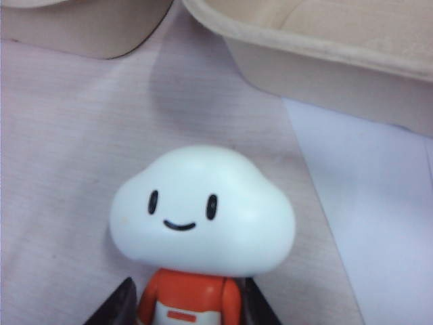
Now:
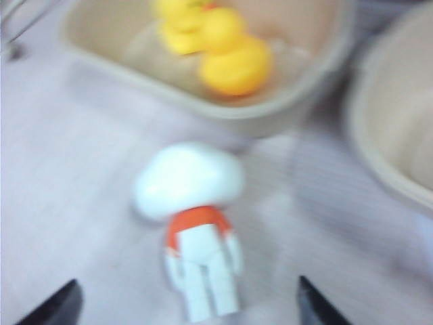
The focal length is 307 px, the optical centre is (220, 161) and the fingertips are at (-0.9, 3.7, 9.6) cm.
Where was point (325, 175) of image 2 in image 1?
[191, 82]
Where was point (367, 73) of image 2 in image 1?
out of view
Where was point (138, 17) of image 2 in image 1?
out of view
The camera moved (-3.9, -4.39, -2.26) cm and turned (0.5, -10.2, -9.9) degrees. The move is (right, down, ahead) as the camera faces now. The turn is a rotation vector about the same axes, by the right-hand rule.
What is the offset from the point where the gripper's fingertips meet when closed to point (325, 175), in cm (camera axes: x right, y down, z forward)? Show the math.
In image 1: (191, 82)
Lens distortion: small
With the camera's turn undone = (191, 82) rotated by (-0.5, 10.2, 9.9) degrees = (259, 86)
Disparity in y = 86 - 175 = -89 px
Pixels from centre = 86 - 161 = -75 px
Depth = (focal length * move down - pixels from centre * move ahead) / disparity = (307 * (-4.39) - (-75) * (-2.26)) / (-89) = (-1347.73 - 169.5) / (-89) = -1517.23 / (-89) = 17.0 cm
Right of the camera = (x - centre x) * depth / focal length = (325 - 220) * 17.0 / 307 = 5.8 cm
Down from the camera = (y - centre y) * depth / focal length = (175 - 161) * 17.0 / 307 = 0.8 cm
Offset = (right, down, depth) - fingertips = (5.8, 0.8, 17.0) - (-0.9, 3.7, 9.6) = (6.7, -2.9, 7.4) cm
Is that point where the fingertips would close? no
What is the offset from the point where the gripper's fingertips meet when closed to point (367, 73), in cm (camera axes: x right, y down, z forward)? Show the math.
In image 1: out of view, so can't triangulate
Estimated depth ~ 13.7 cm
Right of the camera = (x - centre x) * depth / focal length = (367 - 220) * 13.7 / 307 = 6.6 cm
Down from the camera = (y - centre y) * depth / focal length = (73 - 161) * 13.7 / 307 = -3.9 cm
Offset = (right, down, depth) - fingertips = (6.6, -3.9, 13.7) - (-0.9, 3.7, 9.6) = (7.5, -7.6, 4.1) cm
Is that point where the fingertips would close? no
